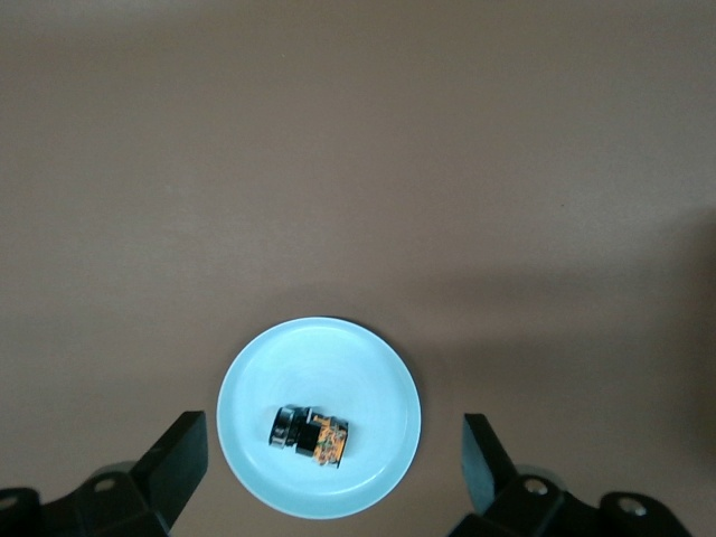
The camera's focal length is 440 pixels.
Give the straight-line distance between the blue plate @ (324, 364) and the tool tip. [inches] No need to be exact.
10
